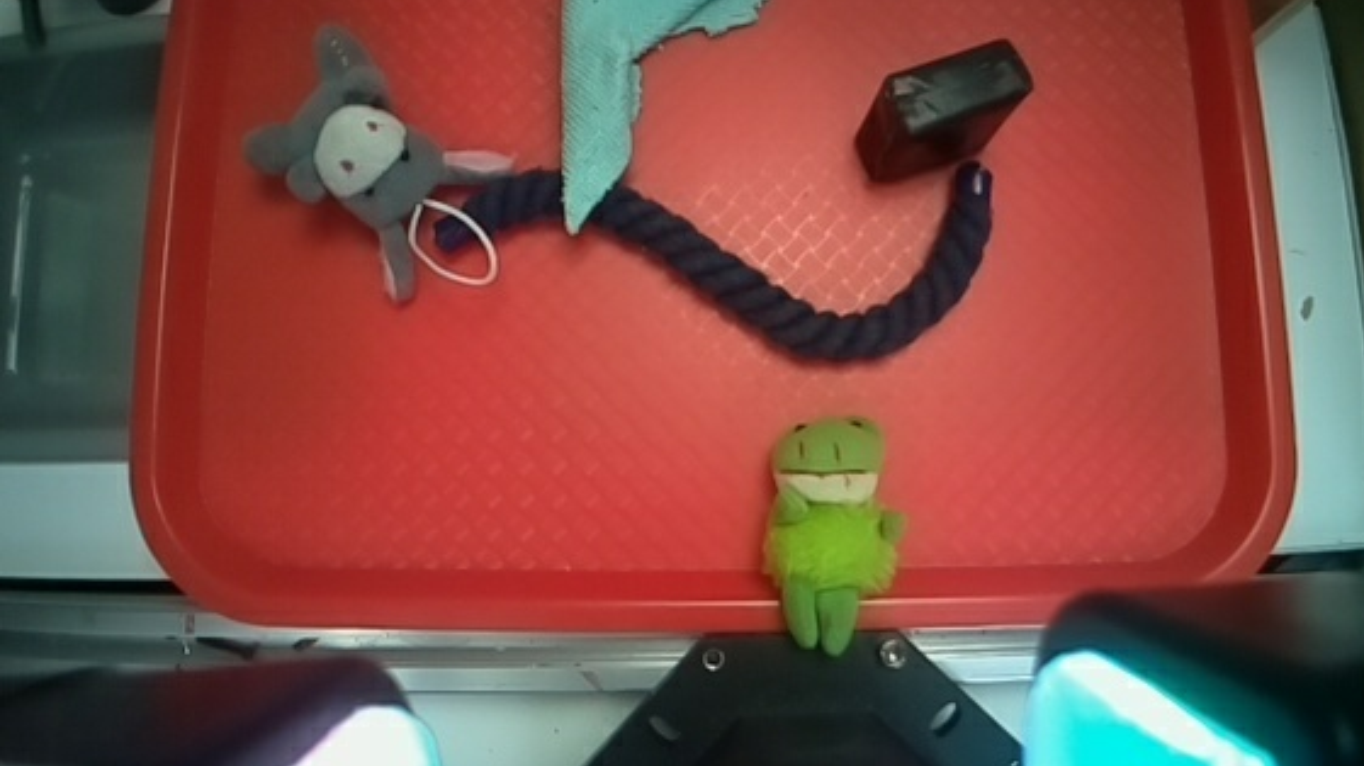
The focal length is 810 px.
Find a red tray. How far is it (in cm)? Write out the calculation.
Location: (1168, 502)
Edges: (149, 239), (1269, 211)
Size in the image = sqrt((1269 - 149)^2 + (239 - 211)^2) = 1120 px
True size: about 40.2 cm
Distance from the camera = focal length * true size / size in the image = 810 * 40.2 / 1120 = 29.1 cm
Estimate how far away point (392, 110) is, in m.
0.29
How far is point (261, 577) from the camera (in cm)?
27.0
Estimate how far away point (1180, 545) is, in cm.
28.3
